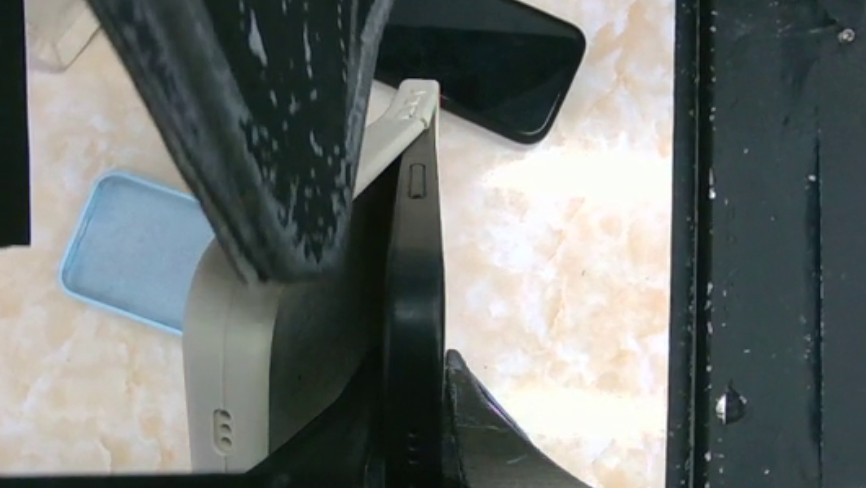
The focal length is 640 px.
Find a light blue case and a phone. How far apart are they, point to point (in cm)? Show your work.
Light blue case: pixel (144, 234), depth ≈ 36.2 cm
Phone: pixel (503, 59), depth ≈ 36.9 cm
Difference across the image ≈ 22.9 cm
Depth difference = 36.9 − 36.2 = 0.7 cm
Distance = √(difference across the image² + depth difference²) = √(22.9² + 0.7²) = 22.9 cm
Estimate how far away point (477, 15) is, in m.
0.371
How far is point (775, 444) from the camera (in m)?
0.348
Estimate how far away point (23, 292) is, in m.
0.362
